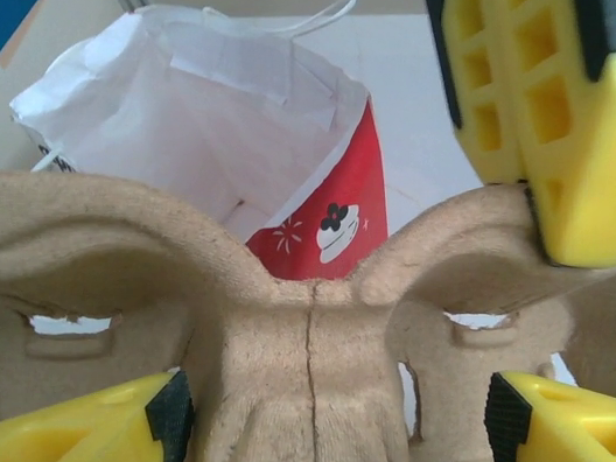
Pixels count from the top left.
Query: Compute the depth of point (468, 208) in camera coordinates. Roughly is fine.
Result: Estimated at 8 cm.
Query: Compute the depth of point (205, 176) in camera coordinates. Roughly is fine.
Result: Estimated at 48 cm.
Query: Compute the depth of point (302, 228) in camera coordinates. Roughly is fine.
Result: Estimated at 25 cm.
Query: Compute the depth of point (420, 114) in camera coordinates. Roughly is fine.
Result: Estimated at 56 cm.
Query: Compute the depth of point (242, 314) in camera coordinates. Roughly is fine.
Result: Estimated at 8 cm.
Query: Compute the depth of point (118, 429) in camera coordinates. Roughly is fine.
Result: Estimated at 7 cm.
